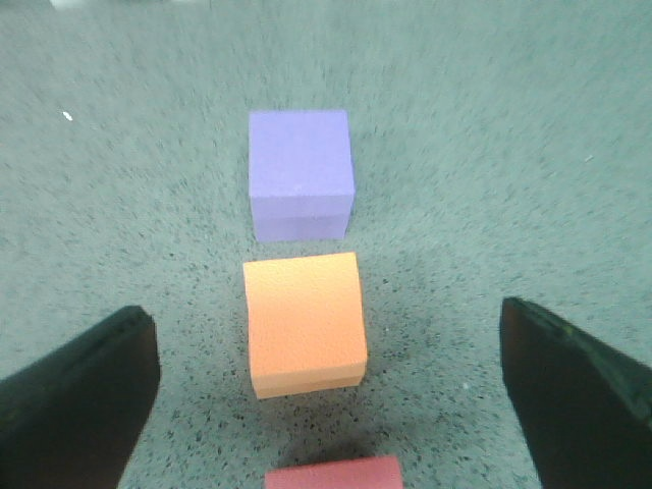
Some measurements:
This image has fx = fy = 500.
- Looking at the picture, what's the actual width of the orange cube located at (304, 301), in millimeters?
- 57 millimeters
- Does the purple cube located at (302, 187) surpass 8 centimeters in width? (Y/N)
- N
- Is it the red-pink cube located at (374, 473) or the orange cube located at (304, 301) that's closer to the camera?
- the red-pink cube
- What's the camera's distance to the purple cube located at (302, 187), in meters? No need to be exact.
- 0.29 meters
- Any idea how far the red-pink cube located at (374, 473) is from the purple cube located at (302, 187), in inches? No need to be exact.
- 6 inches
